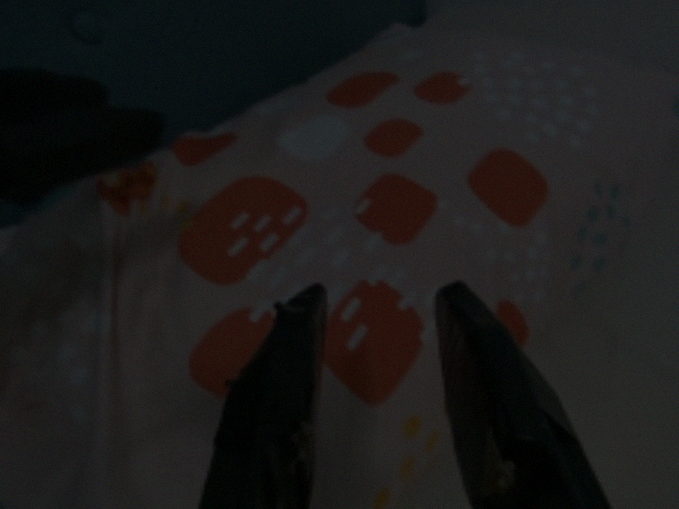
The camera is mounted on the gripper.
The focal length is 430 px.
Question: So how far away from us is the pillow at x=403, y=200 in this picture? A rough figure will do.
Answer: 299mm

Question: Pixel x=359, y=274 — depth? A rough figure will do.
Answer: 272mm

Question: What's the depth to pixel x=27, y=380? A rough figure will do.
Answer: 256mm

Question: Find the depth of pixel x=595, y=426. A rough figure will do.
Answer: 308mm

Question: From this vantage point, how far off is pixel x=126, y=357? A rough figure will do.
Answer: 250mm

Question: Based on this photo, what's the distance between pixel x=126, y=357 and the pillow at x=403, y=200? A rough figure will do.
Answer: 201mm

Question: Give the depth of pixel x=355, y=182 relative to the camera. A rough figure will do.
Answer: 309mm

